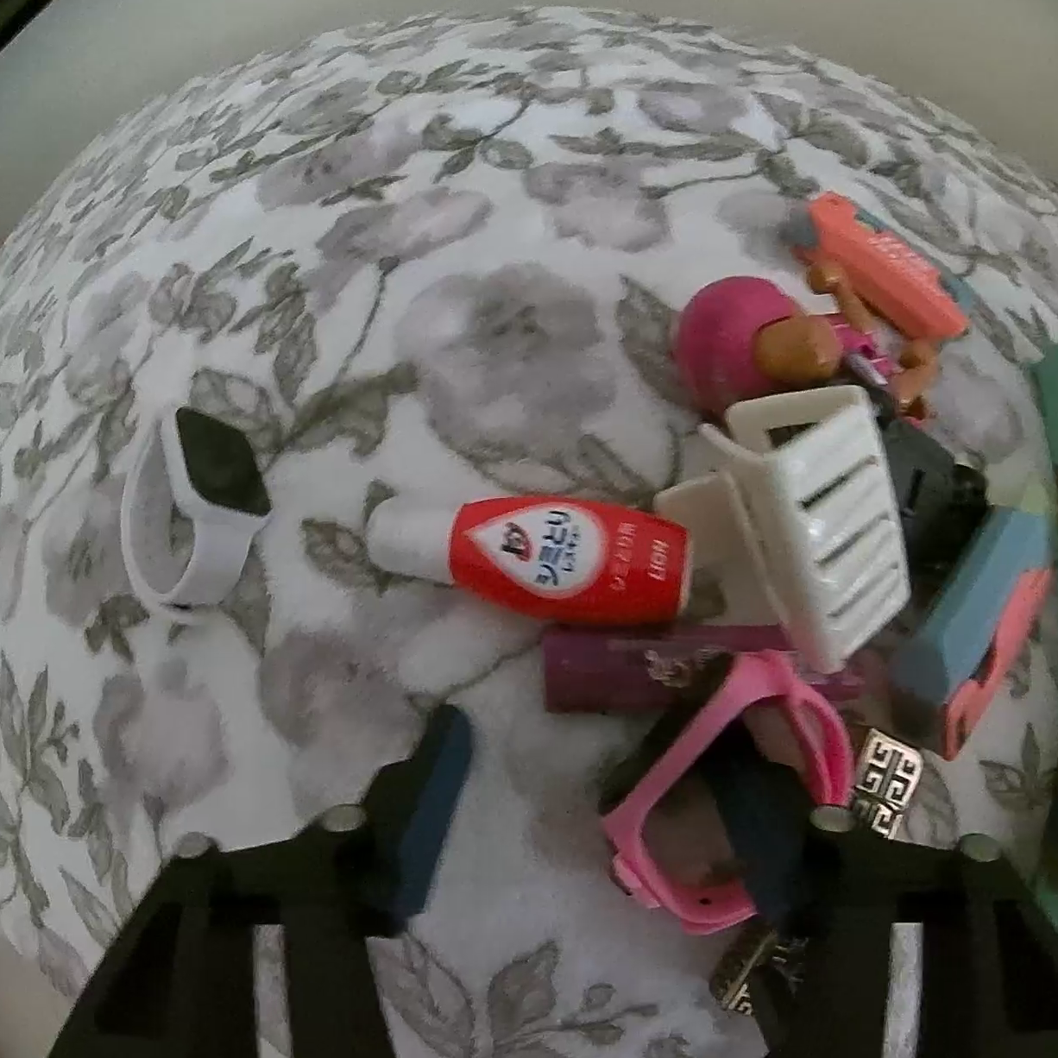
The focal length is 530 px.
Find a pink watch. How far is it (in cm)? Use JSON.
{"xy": [735, 683], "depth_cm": 9.7}
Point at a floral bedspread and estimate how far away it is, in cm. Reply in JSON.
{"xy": [418, 251], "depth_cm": 15.4}
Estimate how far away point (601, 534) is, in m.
0.11
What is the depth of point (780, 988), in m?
0.08
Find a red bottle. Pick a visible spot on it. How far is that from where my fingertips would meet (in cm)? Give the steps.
Where the fingertips would meet: at (581, 721), depth ≈ 13.1 cm
Red bottle: at (557, 559), depth ≈ 11.1 cm
Forward = object depth - fingertip depth = 11.1 - 13.1 = -2.0 cm
Right of the fingertips ≈ -0.5 cm
Down from the fingertips ≈ -4.0 cm
Distance = √(forward² + right² + down²) = √((-2.0)² + (-0.5)² + (-4.0)²) = 4.5 cm
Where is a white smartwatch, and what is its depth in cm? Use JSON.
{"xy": [198, 465], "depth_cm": 10.7}
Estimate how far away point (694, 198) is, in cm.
16.1
